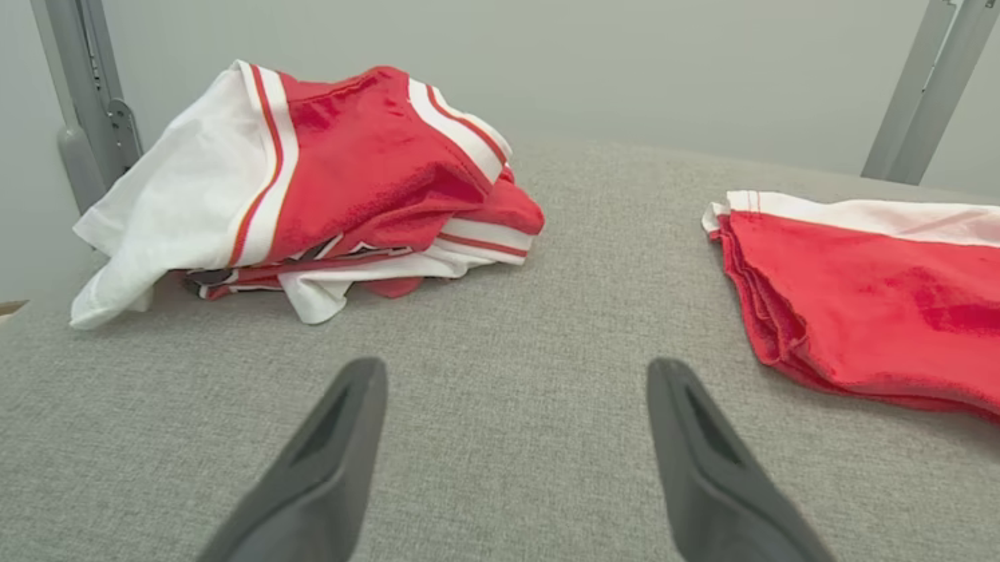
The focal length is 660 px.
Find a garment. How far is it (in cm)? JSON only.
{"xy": [319, 174], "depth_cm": 28.3}
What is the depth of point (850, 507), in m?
0.23
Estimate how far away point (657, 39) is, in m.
0.75
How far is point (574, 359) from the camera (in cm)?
27.8
